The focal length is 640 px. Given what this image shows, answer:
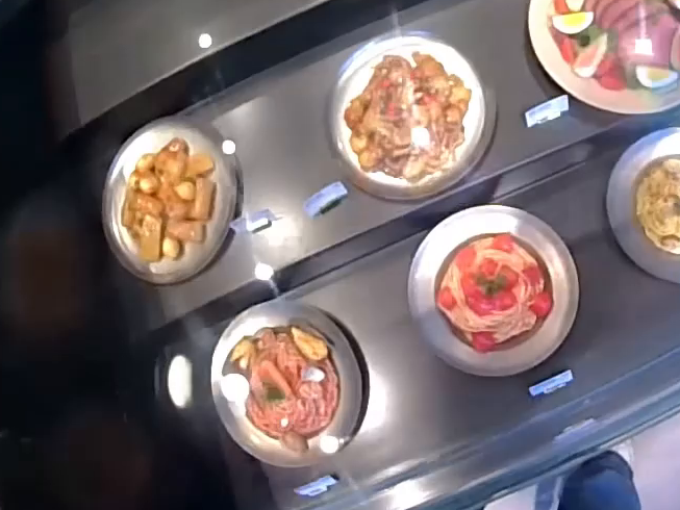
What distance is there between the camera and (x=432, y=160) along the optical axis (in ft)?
2.683

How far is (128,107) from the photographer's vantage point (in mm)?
1138

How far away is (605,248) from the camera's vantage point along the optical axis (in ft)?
2.733

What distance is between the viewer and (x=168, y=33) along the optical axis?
1323 millimetres
